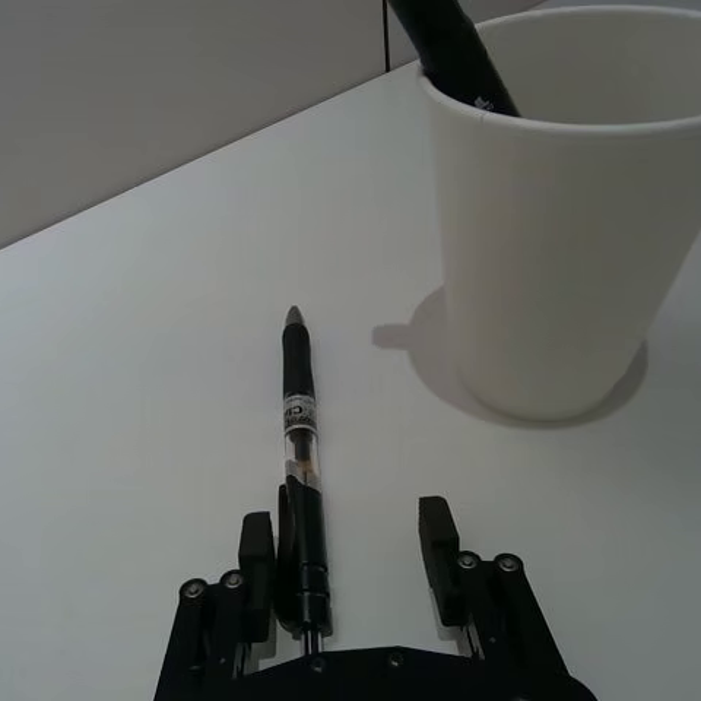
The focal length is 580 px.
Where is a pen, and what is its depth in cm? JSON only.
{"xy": [303, 598], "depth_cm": 17.1}
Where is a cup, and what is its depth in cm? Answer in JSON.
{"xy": [576, 205], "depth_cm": 13.6}
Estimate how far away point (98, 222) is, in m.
0.337
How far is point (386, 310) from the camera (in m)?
0.268
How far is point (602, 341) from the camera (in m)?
0.175
